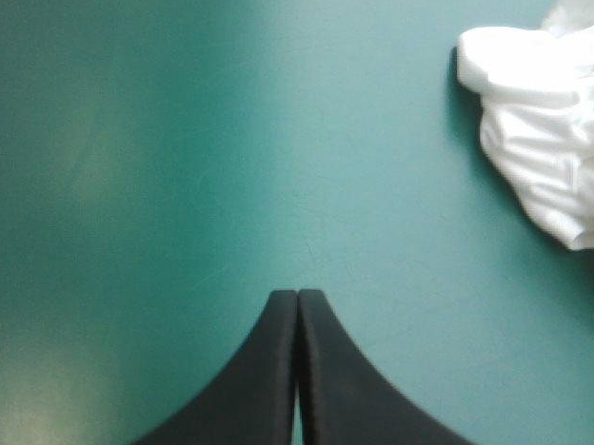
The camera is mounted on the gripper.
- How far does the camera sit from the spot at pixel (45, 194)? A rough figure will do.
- 13 in
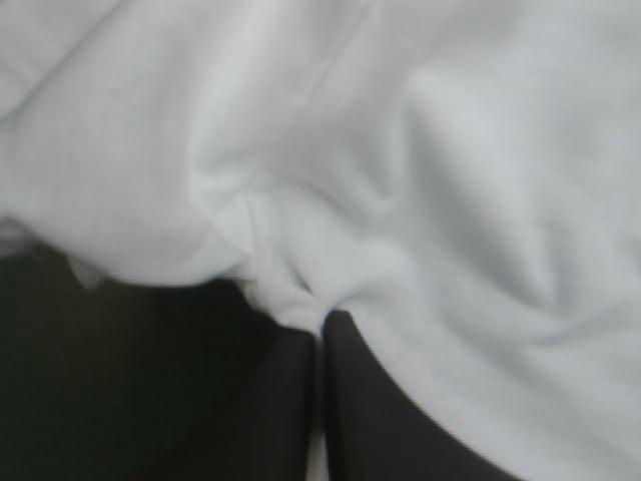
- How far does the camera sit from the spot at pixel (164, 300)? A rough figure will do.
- 5 in
